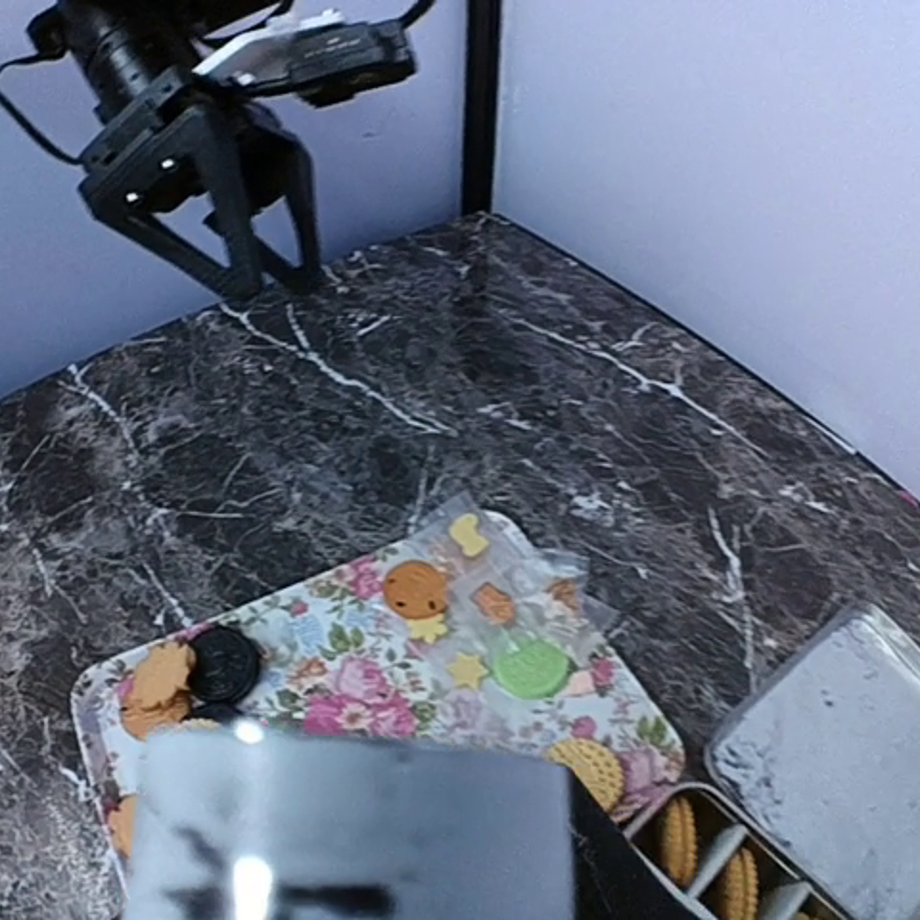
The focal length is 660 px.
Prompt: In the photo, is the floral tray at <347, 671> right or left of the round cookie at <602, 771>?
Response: left

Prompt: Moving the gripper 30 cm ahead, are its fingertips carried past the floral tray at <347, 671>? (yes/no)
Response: yes

